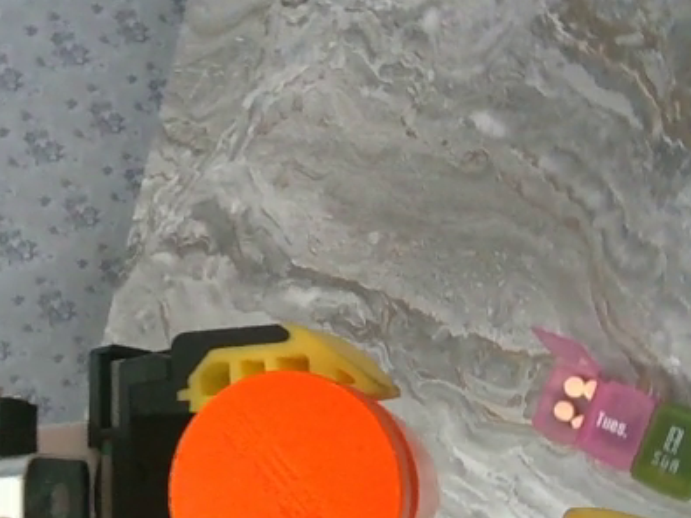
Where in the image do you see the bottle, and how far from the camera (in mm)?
[289, 480], 137 mm

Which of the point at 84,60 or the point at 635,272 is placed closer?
the point at 635,272

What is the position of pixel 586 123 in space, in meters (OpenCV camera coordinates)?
(0.145, -0.082, 0.432)

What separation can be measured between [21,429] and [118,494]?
46mm

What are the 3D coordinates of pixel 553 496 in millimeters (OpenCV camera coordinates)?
(116, 133, 388)

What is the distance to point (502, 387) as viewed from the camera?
0.423 metres

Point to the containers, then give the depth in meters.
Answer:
(630, 433), 0.349 meters

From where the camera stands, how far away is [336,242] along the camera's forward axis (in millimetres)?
545

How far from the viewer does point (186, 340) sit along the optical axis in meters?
0.212

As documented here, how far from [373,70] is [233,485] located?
47.2 cm

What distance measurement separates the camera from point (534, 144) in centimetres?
45.2

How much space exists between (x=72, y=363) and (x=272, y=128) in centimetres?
39.2

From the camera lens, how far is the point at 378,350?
0.492m

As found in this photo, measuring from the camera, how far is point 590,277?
407 mm

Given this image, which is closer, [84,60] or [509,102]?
[509,102]

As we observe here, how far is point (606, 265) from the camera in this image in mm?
403

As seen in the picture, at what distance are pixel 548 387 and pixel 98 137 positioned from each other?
0.610 m

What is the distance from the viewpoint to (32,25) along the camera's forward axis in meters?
0.727

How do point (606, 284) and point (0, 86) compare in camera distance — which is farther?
point (0, 86)
